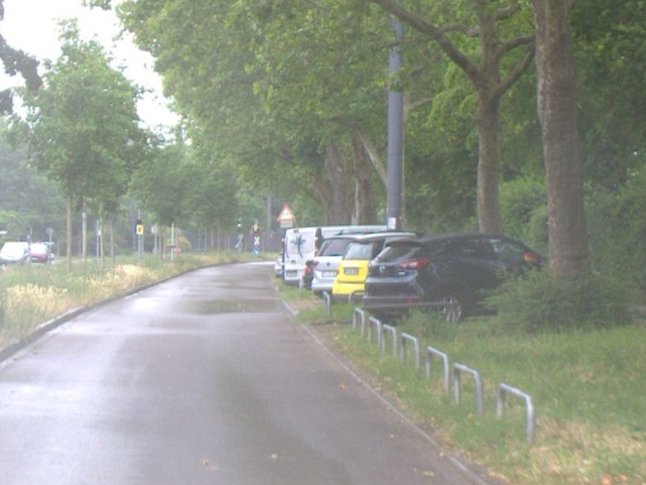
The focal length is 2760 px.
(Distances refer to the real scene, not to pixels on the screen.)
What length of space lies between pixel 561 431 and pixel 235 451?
8.15 ft

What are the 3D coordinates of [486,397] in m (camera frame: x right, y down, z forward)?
(1.53, 1.44, 25.96)

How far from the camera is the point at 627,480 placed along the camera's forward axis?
1807 centimetres

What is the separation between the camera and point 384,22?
4835cm

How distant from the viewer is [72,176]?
220 feet

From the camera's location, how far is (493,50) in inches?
2435

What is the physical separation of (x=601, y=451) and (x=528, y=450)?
0.89 meters

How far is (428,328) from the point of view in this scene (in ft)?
130

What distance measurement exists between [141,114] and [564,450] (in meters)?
48.6

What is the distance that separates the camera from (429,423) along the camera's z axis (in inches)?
982

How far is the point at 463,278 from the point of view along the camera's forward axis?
44.0 m

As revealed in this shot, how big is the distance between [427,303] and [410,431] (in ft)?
62.5

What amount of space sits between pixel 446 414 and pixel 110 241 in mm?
49865

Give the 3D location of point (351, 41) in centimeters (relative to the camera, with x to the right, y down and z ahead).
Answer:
(57, -412, 5716)

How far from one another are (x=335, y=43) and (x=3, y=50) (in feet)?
72.0

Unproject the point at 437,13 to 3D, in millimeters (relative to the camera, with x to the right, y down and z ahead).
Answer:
(2150, -4276, 52165)

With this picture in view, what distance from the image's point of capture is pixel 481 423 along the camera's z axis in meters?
23.3

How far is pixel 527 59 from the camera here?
5759 centimetres
